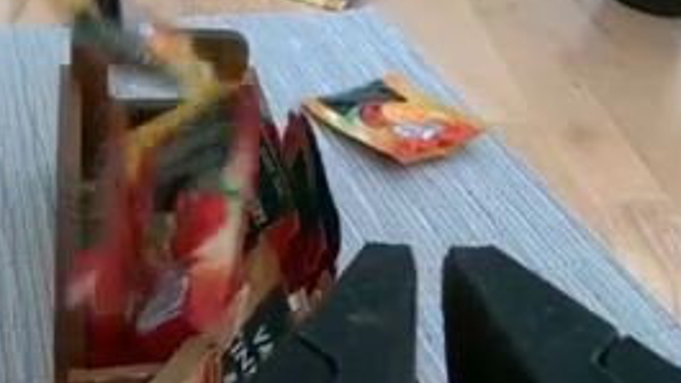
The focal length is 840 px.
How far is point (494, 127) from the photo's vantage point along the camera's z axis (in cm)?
43.5

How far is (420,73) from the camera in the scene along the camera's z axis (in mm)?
469

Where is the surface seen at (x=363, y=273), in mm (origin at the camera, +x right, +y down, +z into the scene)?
(3, 9, 92)

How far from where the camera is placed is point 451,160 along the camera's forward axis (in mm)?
401

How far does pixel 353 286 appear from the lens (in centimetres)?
8.8

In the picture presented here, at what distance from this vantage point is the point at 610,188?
0.40 meters

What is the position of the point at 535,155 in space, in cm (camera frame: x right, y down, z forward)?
(9.8, -1.8, 41.9)

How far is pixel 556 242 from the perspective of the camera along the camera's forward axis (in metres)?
0.36

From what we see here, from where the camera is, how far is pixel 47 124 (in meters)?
0.38

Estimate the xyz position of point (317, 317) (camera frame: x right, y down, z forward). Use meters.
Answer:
(-0.002, 0.012, 0.080)

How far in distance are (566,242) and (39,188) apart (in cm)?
22.1

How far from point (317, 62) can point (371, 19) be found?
0.07 meters

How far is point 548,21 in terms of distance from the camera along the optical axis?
56.0 centimetres

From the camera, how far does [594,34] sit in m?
0.56
